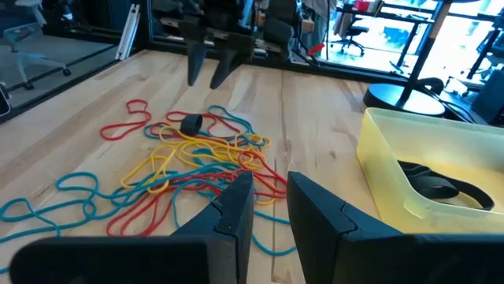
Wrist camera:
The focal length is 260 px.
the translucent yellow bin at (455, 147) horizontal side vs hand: right
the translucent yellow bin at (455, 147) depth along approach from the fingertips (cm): 25.7
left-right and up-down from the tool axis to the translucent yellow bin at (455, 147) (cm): right by 29.4, down by 8.7
